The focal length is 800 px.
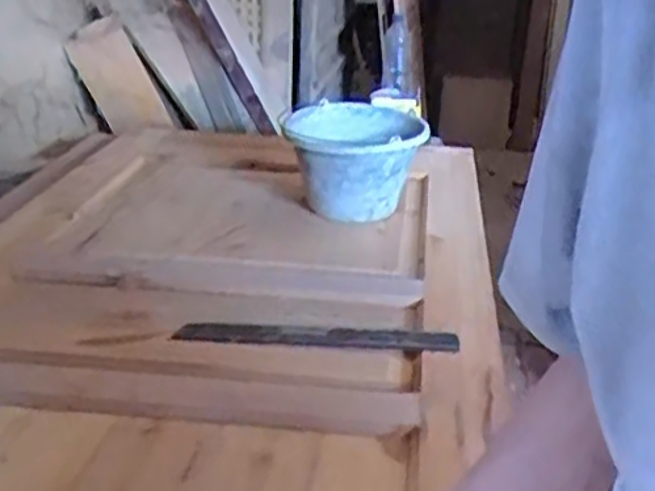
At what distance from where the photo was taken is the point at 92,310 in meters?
1.12

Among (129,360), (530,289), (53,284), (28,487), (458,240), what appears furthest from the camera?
(458,240)

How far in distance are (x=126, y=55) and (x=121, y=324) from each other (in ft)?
6.18

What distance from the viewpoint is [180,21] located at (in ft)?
8.04

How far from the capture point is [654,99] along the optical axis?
309 millimetres

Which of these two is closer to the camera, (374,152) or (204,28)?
(374,152)

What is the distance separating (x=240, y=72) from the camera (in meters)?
2.47

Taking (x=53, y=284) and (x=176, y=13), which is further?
(x=176, y=13)

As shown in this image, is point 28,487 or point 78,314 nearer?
point 28,487

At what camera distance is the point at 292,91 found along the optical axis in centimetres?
275.8

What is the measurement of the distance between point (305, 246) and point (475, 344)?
44.6 centimetres

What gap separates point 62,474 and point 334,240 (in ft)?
2.31

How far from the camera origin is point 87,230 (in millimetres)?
1407

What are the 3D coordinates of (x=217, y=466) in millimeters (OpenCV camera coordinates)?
(-113, 226, 818)

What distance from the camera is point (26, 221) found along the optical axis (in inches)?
57.70

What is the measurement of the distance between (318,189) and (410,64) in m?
1.32

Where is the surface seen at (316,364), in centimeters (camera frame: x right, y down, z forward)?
(-1.3, 15.1, 101.1)

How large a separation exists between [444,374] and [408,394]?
6.3 centimetres

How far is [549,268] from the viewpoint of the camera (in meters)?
0.40

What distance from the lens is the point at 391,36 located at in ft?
8.89

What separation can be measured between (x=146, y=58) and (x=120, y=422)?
1979 mm

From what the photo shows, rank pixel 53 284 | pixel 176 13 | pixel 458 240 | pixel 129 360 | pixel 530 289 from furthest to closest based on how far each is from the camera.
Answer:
pixel 176 13, pixel 458 240, pixel 53 284, pixel 129 360, pixel 530 289

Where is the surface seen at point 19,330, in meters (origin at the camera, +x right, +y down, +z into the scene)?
(-0.402, 0.110, 1.051)
